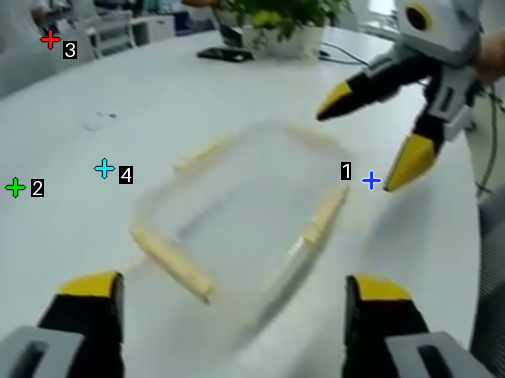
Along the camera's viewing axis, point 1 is 302 millimeters out.
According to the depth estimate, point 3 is 655 millimeters from the camera.
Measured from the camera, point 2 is 255 millimeters away.
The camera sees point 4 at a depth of 299 millimeters.
